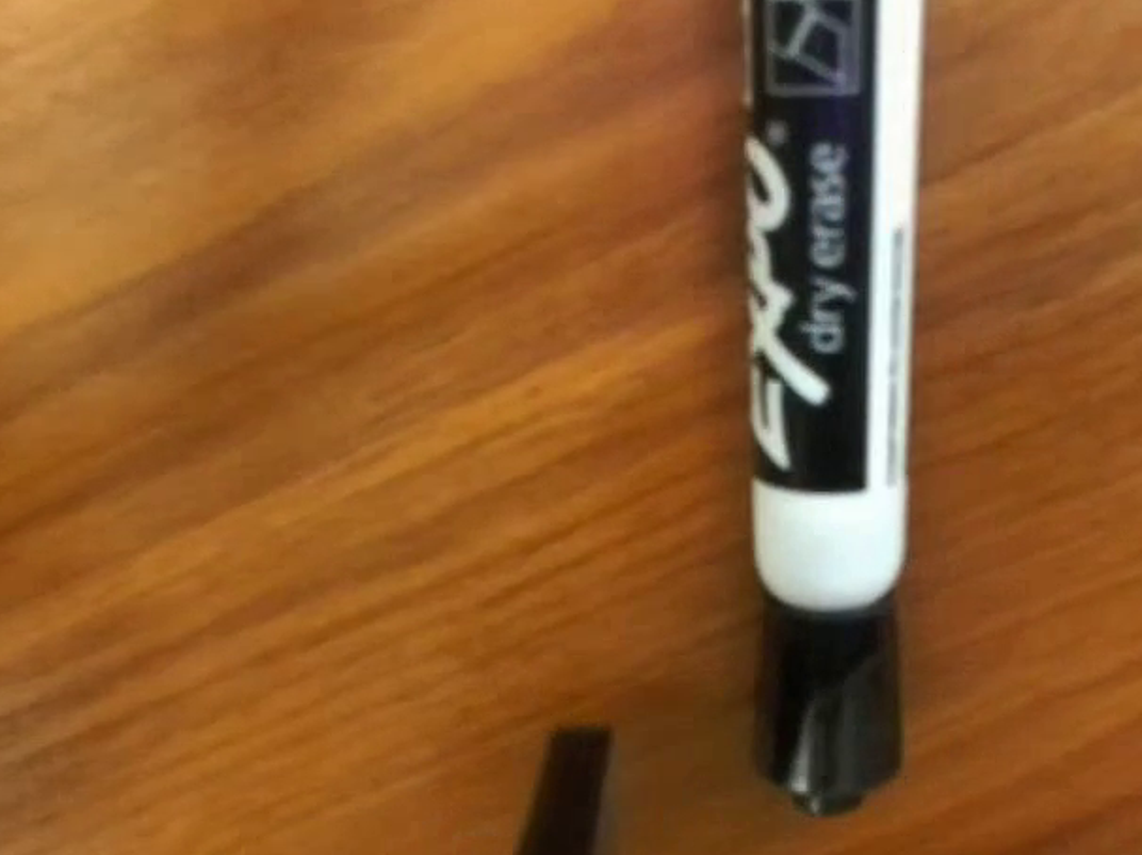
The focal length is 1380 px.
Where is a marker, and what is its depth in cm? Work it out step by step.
Location: (816, 240)
Edge pixels: (751, 369), (908, 373)
Apparent span = √((908 − 751)² + (373 − 369)²) = 157 px
Actual span ≈ 1.6 cm
Distance = focal length × actual span / apparent span = 1380 × 1.6 / 157 = 14.1 cm
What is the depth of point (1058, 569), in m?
0.166
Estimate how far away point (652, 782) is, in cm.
17.3
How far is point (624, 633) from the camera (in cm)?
16.5
